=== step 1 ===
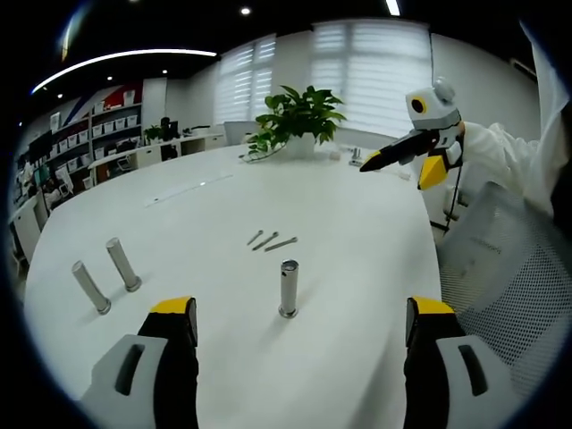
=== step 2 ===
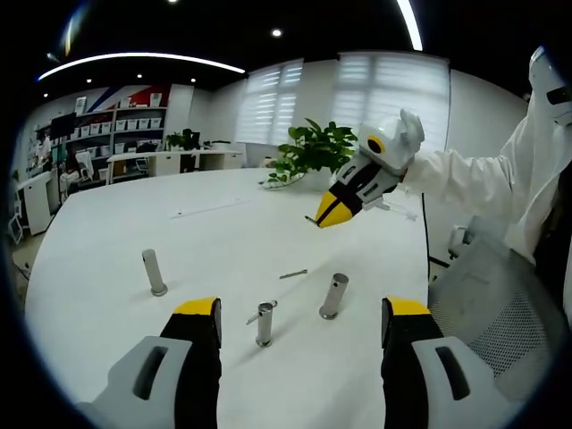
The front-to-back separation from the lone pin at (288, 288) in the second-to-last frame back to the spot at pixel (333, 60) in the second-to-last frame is 168.7 cm.
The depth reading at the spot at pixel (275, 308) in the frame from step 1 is 17.2 cm.
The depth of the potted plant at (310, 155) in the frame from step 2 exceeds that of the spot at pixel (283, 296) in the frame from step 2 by 57.7 cm.
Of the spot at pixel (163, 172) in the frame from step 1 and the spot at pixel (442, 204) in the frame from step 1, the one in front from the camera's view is the spot at pixel (163, 172) in the frame from step 1.
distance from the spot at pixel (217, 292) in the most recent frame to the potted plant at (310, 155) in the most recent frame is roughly 73.7 cm
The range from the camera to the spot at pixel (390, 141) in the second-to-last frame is 192.3 cm.
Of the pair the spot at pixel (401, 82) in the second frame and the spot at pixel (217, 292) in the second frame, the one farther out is the spot at pixel (401, 82) in the second frame.
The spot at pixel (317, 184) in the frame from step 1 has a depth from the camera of 52.4 cm.
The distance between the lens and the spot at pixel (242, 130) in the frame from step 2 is 357.5 cm.
